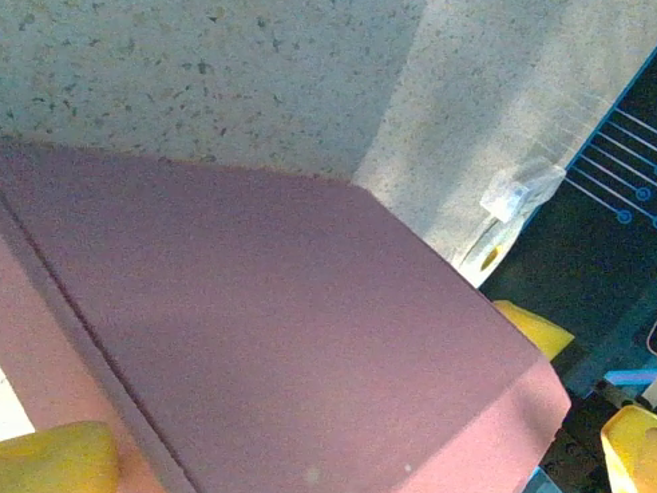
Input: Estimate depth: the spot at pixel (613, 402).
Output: About 0.268 metres from the camera.
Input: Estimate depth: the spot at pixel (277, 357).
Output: About 0.127 metres from the camera.
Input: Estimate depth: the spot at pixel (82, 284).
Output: About 0.116 metres from the camera.
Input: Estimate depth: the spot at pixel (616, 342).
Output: About 0.666 metres from the camera.
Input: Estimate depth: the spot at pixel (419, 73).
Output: About 0.273 metres from the camera.
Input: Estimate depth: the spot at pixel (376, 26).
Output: About 0.226 metres from the camera.
